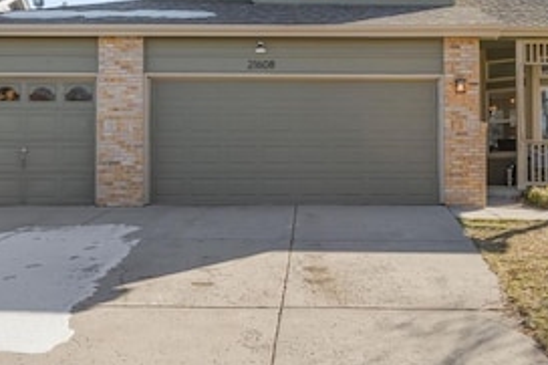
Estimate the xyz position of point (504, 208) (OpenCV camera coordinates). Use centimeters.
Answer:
(391, 44, 1223)

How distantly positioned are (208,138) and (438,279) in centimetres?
622

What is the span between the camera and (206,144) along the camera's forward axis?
42.4ft

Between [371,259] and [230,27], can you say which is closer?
[371,259]

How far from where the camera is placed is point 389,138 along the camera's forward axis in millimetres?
12649

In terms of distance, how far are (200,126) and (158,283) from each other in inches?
219

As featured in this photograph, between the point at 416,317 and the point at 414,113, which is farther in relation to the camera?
the point at 414,113

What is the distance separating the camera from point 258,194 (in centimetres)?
1284

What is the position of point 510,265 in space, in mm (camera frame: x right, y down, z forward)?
(2671, 930, 8156)

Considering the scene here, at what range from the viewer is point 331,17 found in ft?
43.1

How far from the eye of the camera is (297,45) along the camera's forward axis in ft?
41.8

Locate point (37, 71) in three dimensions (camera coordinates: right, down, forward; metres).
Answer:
(-4.00, -1.91, 13.09)

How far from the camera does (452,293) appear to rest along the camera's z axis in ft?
23.6

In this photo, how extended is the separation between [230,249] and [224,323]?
108 inches

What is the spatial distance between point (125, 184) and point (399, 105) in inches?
190

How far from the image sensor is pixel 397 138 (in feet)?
41.5

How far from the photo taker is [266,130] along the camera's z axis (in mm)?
12832

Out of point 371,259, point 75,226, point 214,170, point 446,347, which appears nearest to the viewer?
point 446,347

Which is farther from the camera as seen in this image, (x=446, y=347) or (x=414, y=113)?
(x=414, y=113)

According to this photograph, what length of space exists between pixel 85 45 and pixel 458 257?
7.67 meters

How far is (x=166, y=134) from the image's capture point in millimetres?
12997

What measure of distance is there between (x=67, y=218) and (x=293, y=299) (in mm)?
5596

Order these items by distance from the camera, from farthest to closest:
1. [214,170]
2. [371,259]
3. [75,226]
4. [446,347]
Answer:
1. [214,170]
2. [75,226]
3. [371,259]
4. [446,347]
